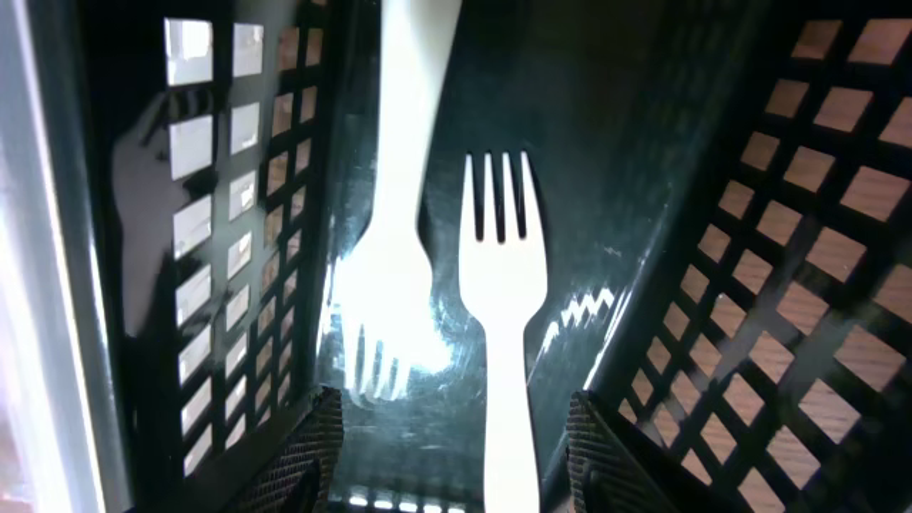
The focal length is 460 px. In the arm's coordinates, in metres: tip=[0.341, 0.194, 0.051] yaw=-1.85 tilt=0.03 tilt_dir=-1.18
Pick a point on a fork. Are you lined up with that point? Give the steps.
Fork: at (502, 265)
Where the gripper would land: (447, 292)
Gap right in the picture ≈ 0.017 m
Gap up in the picture ≈ 0.010 m
Picture right, in the arm's axes = (cos(yaw), sin(yaw)) = (cos(-1.85), sin(-1.85)) = (-0.276, -0.961)
Picture up, in the arm's axes = (-sin(yaw), cos(yaw)) = (0.961, -0.276)
Move = gap right · picture right + gap up · picture up = 0.017 · (-0.276, -0.961) + 0.010 · (0.961, -0.276) = (0.005, -0.019) m
New position = tip + move = (0.341, 0.194) + (0.005, -0.019) = (0.346, 0.175) m
Distance to move = √(0.005² + (-0.019)²) = 0.01965 m
Lined up (within 0.02 m)? 0.01965 < 0.02, so yes
